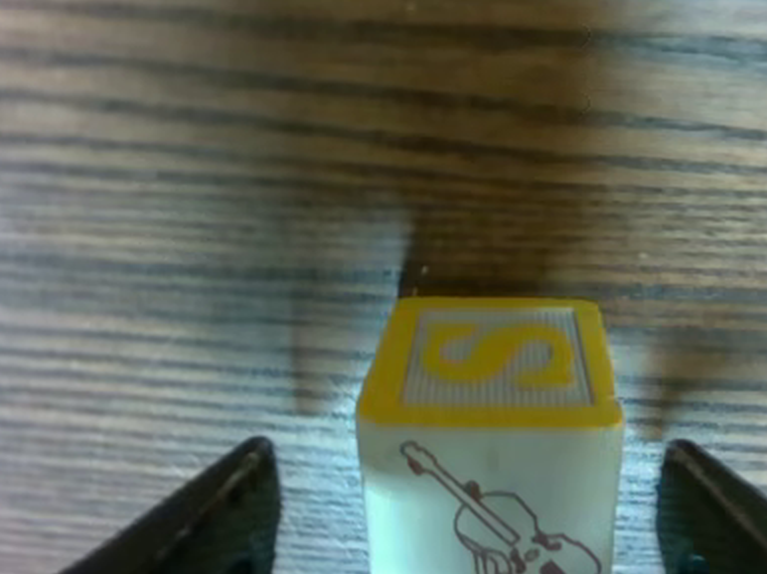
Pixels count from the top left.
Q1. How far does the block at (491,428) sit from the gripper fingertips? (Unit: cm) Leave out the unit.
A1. 2.8

